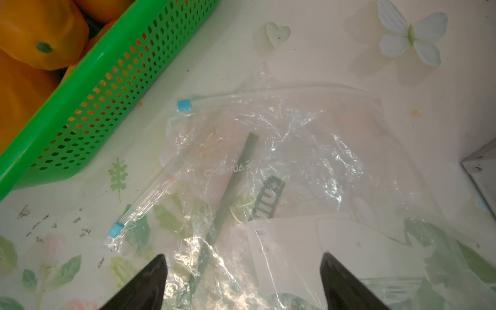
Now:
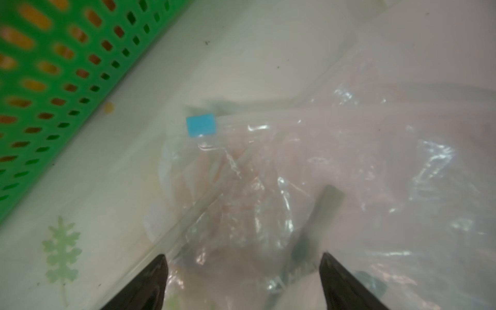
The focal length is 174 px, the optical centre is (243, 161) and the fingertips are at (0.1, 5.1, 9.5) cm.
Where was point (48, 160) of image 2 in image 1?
[112, 130]
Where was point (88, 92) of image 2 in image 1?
[131, 96]
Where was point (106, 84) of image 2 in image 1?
[140, 92]
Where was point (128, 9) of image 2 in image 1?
[148, 56]
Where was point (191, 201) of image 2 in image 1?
[181, 145]
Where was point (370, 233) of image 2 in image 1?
[272, 154]
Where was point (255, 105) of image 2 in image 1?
[210, 94]
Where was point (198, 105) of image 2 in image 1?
[183, 97]
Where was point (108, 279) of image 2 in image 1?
[141, 187]
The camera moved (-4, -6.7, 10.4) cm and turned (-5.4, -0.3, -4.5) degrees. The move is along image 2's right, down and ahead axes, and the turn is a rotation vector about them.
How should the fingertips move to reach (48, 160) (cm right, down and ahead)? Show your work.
Match in image 1: (112, 130)
Lens distortion: small
Corrected for the turn = (112, 130) rotated by (5.4, 0.3, 4.5) degrees = (114, 102)
Disparity in x = 114 - 48 = 66 px
Pixels from centre = 114 - 243 = -129 px
Depth = (focal length · move right - pixels from centre · move ahead) / disparity = (174 · (-4) - (-129) · 10.4) / 66 = (-696 - (-1341.6)) / 66 = 645.6 / 66 = 9.8 cm
Right of the camera = (x - centre x) · depth / focal length = (48 - 243) · 9.8 / 174 = -11.0 cm
Down from the camera = (y - centre y) · depth / focal length = (160 - 161) · 9.8 / 174 = -0.1 cm
From the fingertips = (right, down, depth) - fingertips = (-11.0, -0.1, 9.8) - (0.1, 5.1, 9.5) = (-11.1, -5.2, 0.3) cm
Between the fingers? no
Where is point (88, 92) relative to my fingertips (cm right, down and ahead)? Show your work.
Match in image 1: (131, 96)
Lens distortion: small
Corrected for the turn = (131, 96) rotated by (5.4, 0.3, 4.5) degrees = (134, 68)
Disparity in x = 134 - 88 = 46 px
Pixels from centre = 134 - 243 = -109 px
Depth = (focal length · move right - pixels from centre · move ahead) / disparity = (174 · (-4) - (-109) · 10.4) / 46 = (-696 - (-1133.6)) / 46 = 437.6 / 46 = 9.5 cm
Right of the camera ≈ -8.5 cm
Down from the camera ≈ -3.5 cm
From the fingertips = (right, down, depth) - fingertips = (-8.5, -3.5, 9.5) - (0.1, 5.1, 9.5) = (-8.6, -8.6, 0.0) cm
Between the fingers? no
